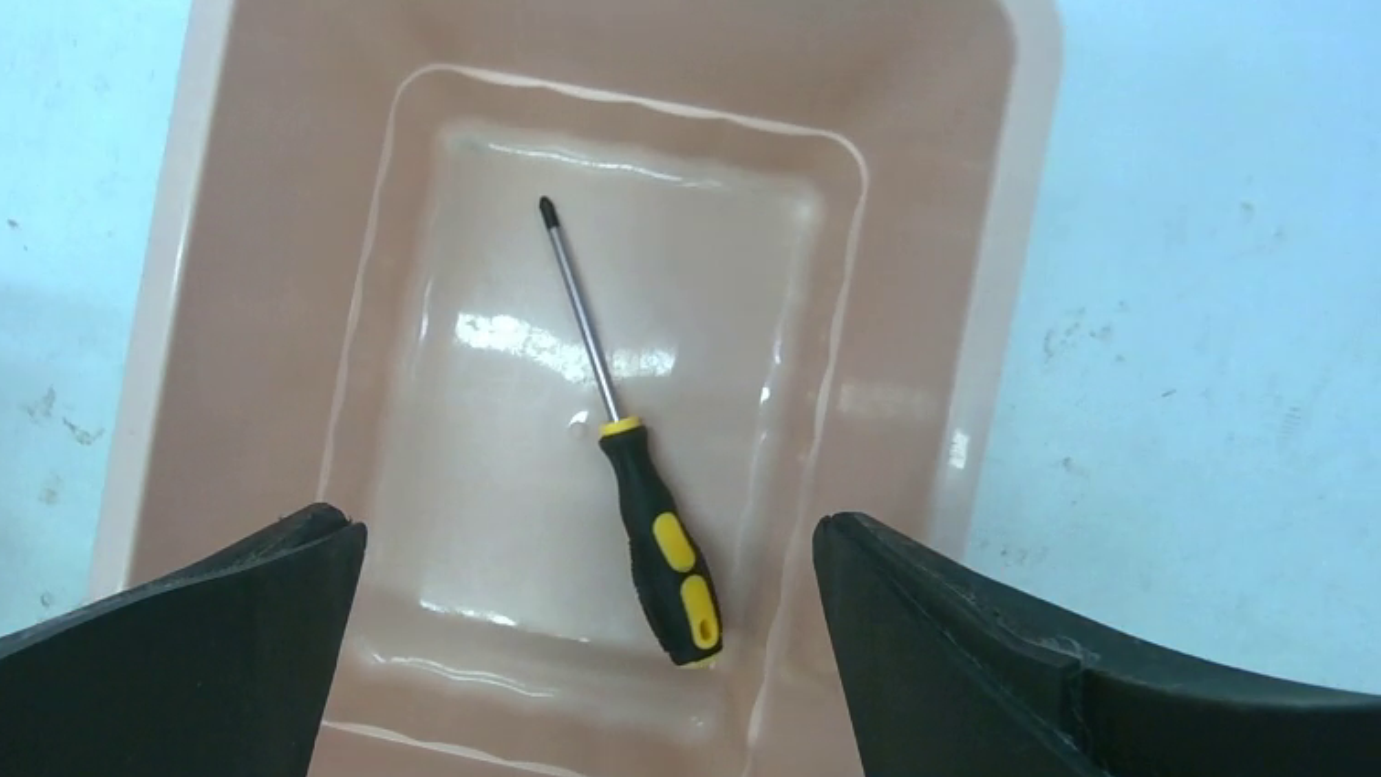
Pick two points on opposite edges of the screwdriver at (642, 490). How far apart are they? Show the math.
Actual size ~ 20.1 cm
Edges: (545, 197), (701, 665)
Size in pixels = sqrt((701 - 545)**2 + (665 - 197)**2) = 493 px
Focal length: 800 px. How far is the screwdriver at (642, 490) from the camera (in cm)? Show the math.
Depth = focal length * actual size / size in pixels = 800 * 20.1 / 493 = 32.6 cm
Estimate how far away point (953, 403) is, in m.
0.192
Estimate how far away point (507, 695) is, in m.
0.338
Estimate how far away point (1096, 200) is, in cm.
32.6
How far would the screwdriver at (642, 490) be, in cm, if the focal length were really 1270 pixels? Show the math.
Depth = focal length * actual size / size in pixels = 1270 * 20.1 / 493 = 51.8 cm
